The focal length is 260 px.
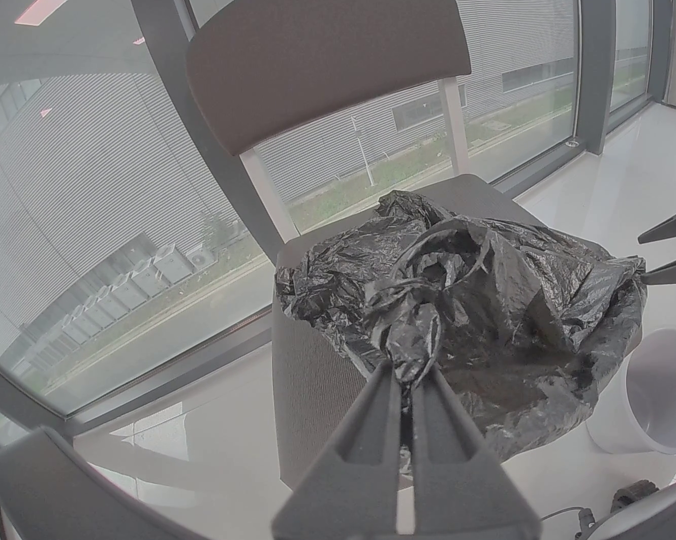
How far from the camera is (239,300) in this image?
2.653ft

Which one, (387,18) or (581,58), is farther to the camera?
(581,58)

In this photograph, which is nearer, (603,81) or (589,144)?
(603,81)

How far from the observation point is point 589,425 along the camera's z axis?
0.36 meters

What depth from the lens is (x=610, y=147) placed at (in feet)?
2.66

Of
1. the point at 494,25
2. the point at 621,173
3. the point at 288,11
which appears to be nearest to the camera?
the point at 288,11

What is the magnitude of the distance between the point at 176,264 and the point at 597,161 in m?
1.72

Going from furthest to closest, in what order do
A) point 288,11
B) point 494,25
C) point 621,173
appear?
point 621,173
point 494,25
point 288,11

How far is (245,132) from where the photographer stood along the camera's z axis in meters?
0.32

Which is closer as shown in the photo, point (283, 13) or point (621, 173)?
point (283, 13)

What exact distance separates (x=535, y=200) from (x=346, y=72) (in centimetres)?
92.7

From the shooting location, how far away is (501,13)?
47.1 centimetres

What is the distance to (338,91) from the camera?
0.980 feet

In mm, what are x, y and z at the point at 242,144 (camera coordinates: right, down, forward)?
(-135, -162, 329)

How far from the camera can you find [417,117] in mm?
637

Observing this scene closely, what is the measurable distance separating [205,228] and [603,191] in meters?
1.41

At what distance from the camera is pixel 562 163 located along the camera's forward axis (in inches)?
33.54

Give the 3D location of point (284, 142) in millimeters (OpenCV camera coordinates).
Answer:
(-136, -293, 581)

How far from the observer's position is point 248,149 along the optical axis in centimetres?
33.9

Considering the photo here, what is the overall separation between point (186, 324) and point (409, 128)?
893 millimetres

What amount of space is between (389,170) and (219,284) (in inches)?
23.18

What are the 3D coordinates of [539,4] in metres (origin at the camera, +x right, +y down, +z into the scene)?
(0.669, -0.938, 0.448)
